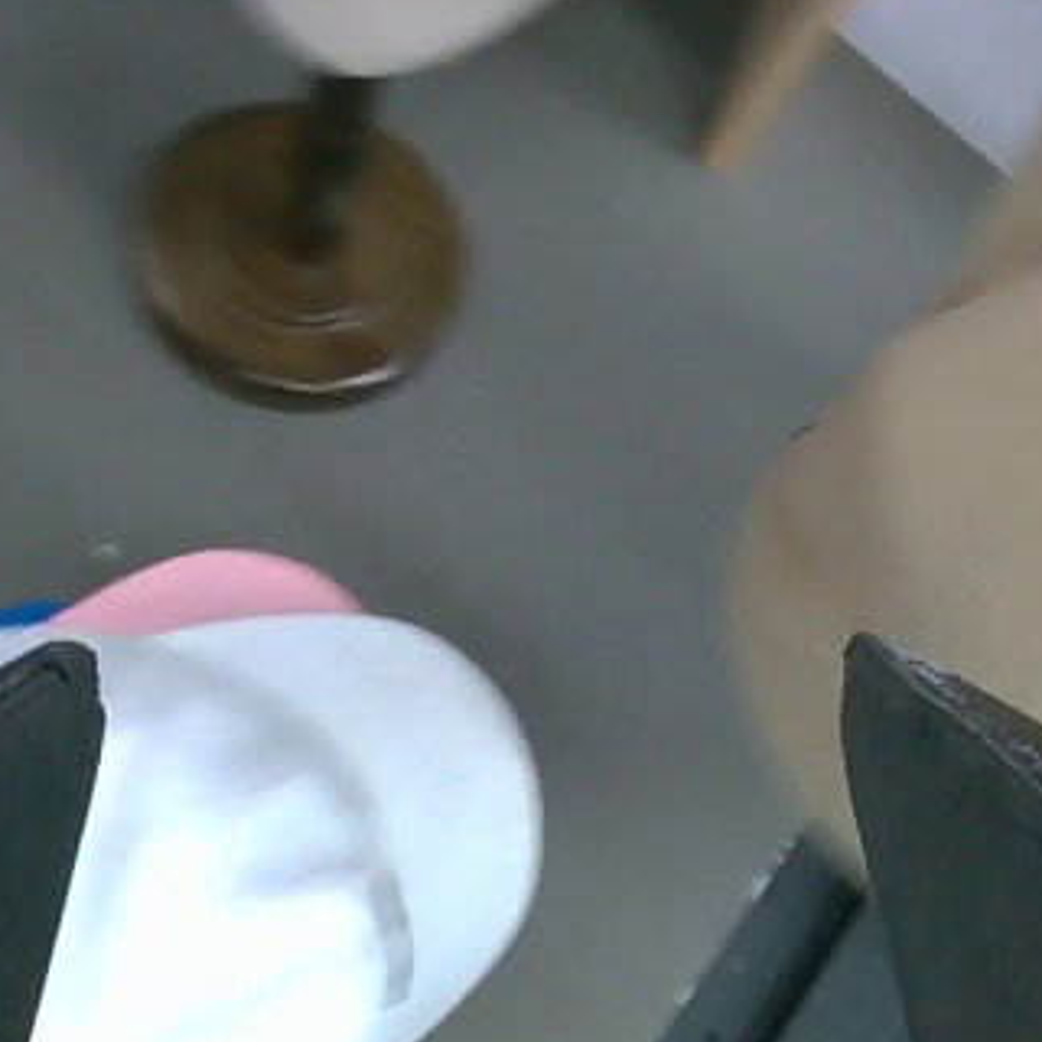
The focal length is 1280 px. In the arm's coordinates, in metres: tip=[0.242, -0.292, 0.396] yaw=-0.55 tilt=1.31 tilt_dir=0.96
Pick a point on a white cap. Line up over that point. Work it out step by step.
White cap: at (245, 864)
Going straight down, the gripper lands at: (306, 872)
Offset right in the image ≈ -0.014 m
Offset up in the image ≈ 0.000 m
Image right, in the arm's axes = (cos(yaw), sin(yaw)) = (cos(-0.55), sin(-0.55)) = (0.853, -0.523)
Image up, in the arm's axes = (-sin(yaw), cos(yaw)) = (0.523, 0.853)
Move = offset right × image right + offset up × image up = -0.014 × (0.853, -0.523) + 0.000 × (0.523, 0.853) = (-0.012, 0.007) m
Goal = tip + move = (0.242, -0.292) + (-0.012, 0.007) = (0.230, -0.285) m
Length of the move = √((-0.012)² + 0.007²) = 0.014 m
Lined up already (within 0.02 m)? 0.014 < 0.02, so yes
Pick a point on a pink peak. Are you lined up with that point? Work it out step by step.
Pink peak: at (197, 600)
Going straight down, the gripper lands at: (306, 872)
Offset right in the image ≈ -0.029 m
Offset up in the image ≈ 0.099 m
Image right, in the arm's axes = (cos(yaw), sin(yaw)) = (cos(-0.55), sin(-0.55)) = (0.853, -0.523)
Image up, in the arm's axes = (-sin(yaw), cos(yaw)) = (0.523, 0.853)
Move = offset right × image right + offset up × image up = -0.029 × (0.853, -0.523) + 0.099 × (0.523, 0.853) = (0.027, 0.100) m
Goal = tip + move = (0.242, -0.292) + (0.027, 0.100) = (0.269, -0.192) m
Length of the move = √(0.027² + 0.100²) = 0.104 m
Lined up (within 0.02 m)? 0.104 ≥ 0.02, so no
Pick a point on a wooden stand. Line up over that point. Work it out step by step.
Wooden stand: at (304, 262)
Going straight down, the gripper lands at: (306, 872)
Offset right in the image ≈ 0.004 m
Offset up in the image ≈ 0.291 m
Image right, in the arm's axes = (cos(yaw), sin(yaw)) = (cos(-0.55), sin(-0.55)) = (0.853, -0.523)
Image up, in the arm's axes = (-sin(yaw), cos(yaw)) = (0.523, 0.853)
Move = offset right × image right + offset up × image up = 0.004 × (0.853, -0.523) + 0.291 × (0.523, 0.853) = (0.156, 0.246) m
Goal = tip + move = (0.242, -0.292) + (0.156, 0.246) = (0.398, -0.046) m
Length of the move = √(0.156² + 0.246²) = 0.291 m
Lined up already (within 0.02 m)? 0.291 ≥ 0.02, so no
